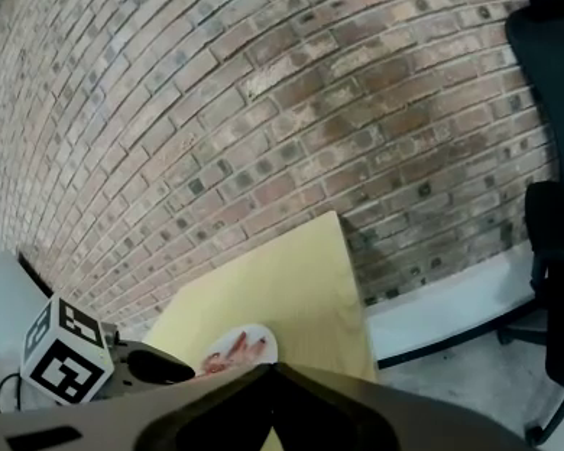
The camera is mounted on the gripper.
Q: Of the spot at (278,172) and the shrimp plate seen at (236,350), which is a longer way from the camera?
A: spot at (278,172)
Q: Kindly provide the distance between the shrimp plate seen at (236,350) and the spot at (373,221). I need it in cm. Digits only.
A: 47.4
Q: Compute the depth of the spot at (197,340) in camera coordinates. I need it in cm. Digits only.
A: 36.8
